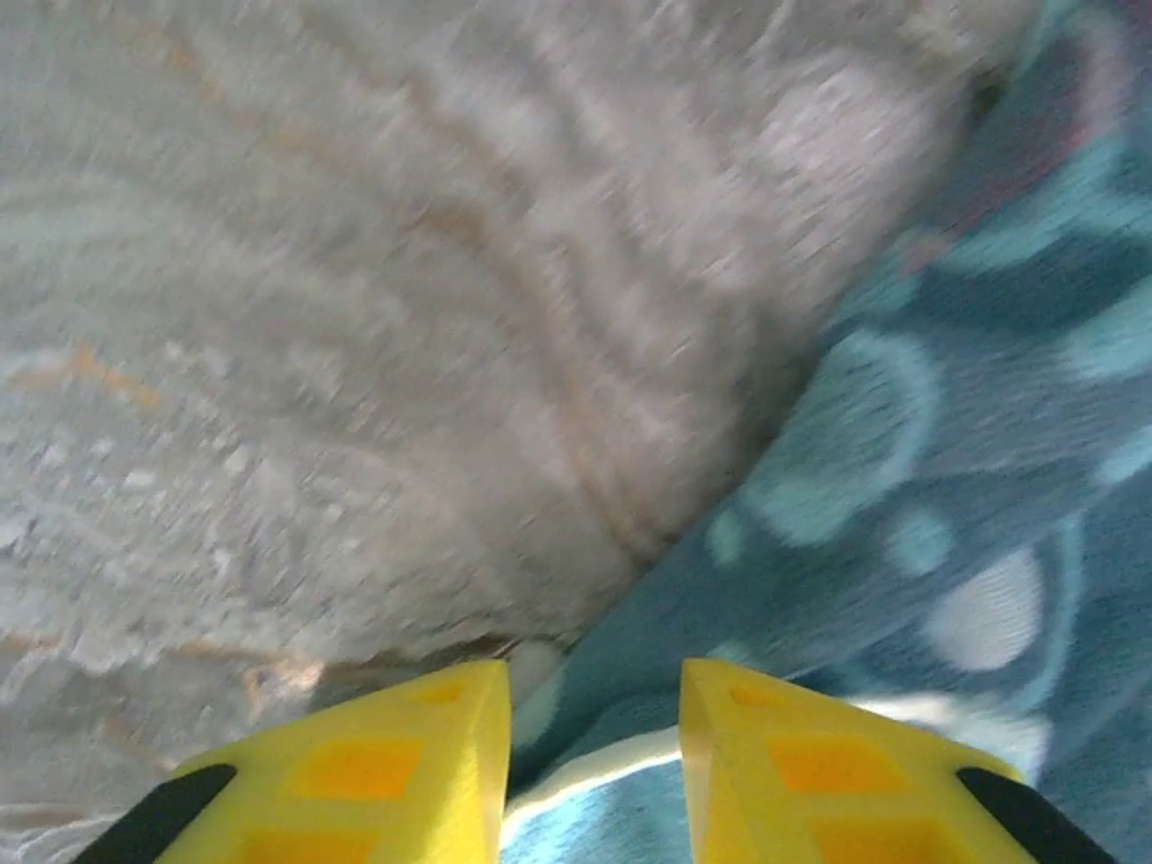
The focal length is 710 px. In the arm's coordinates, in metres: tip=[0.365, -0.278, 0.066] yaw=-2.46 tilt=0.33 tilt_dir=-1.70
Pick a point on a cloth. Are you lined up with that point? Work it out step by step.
Cloth: pixel (929, 557)
Where the gripper would land: (535, 563)
Error right in the image ≈ 0.056 m
Error up in the image ≈ 0.011 m
Image right, in the arm's axes = (cos(yaw), sin(yaw)) = (cos(-2.46), sin(-2.46)) = (-0.777, -0.630)
Image up, in the arm's axes = (-sin(yaw), cos(yaw)) = (0.630, -0.777)
Move = error right × image right + error up × image up = 0.056 × (-0.777, -0.630) + 0.011 × (0.630, -0.777) = (-0.037, -0.044) m
New position = tip + move = (0.365, -0.278) + (-0.037, -0.044) = (0.328, -0.322) m
Length of the move = √((-0.037)² + (-0.044)²) = 0.057 m
Lined up (within 0.02 m)? 0.057 ≥ 0.02, so no
